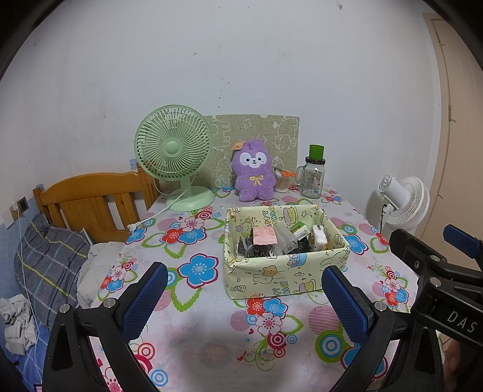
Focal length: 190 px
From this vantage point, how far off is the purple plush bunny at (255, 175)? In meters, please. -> 0.599 meters
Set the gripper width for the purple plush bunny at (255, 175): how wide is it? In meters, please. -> 0.125 meters
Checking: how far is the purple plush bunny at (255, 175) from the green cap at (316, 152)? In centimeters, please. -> 22.4 centimeters
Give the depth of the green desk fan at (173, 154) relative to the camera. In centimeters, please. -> 44.2 centimeters
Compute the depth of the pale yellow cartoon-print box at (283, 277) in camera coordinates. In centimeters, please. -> 26.1 centimeters
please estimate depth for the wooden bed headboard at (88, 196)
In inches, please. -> 25.7 inches
